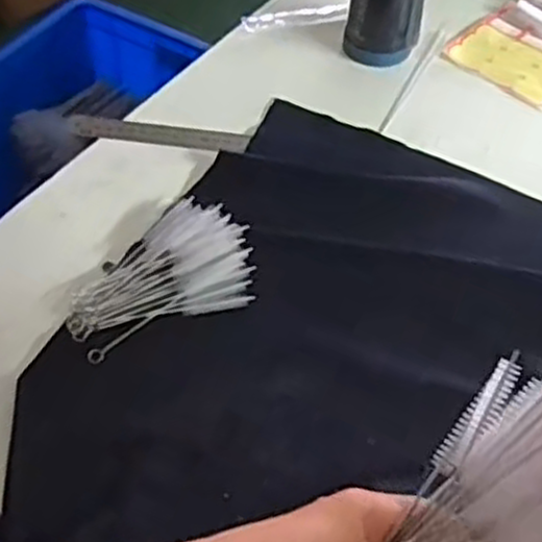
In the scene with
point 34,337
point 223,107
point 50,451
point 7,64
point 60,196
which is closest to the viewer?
point 50,451

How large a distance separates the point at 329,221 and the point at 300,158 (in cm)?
6.0

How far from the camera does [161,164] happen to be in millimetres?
676

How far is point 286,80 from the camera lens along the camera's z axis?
0.740 meters

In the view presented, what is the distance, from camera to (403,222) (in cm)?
68.8

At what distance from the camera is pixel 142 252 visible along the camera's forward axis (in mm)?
601

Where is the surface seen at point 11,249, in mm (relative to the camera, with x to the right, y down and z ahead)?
(-198, -16, 613)

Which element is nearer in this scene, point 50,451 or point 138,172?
point 50,451

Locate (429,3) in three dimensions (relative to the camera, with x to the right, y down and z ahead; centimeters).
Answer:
(16.2, -27.2, 80.5)

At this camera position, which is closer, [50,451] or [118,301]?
[50,451]

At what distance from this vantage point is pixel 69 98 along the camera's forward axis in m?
1.130

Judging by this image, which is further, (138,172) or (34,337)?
(138,172)

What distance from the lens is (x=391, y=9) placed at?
0.726 meters

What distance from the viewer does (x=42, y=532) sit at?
1.616ft

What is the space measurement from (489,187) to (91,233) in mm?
334

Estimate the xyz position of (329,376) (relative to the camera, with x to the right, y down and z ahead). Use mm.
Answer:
(43, 76, 598)

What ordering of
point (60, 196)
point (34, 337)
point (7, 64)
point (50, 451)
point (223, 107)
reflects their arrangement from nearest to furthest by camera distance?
point (50, 451)
point (34, 337)
point (60, 196)
point (223, 107)
point (7, 64)

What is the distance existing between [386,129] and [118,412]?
0.346m

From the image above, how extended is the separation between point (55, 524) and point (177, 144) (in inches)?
13.03

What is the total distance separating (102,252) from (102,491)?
0.623 feet

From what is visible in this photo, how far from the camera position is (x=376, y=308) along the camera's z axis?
2.186 ft

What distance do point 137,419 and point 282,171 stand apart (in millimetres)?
252

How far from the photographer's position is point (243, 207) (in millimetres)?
678
